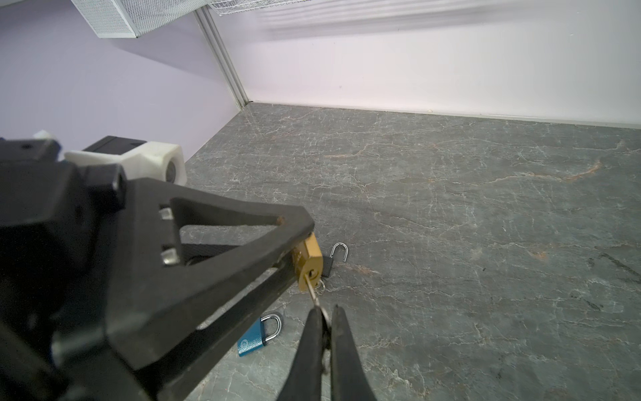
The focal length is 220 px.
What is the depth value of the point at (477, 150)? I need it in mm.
450 mm
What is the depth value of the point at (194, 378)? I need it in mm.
87 mm
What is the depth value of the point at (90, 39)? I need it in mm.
480 mm
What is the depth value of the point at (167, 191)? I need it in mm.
97 mm
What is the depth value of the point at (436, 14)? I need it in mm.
455 mm
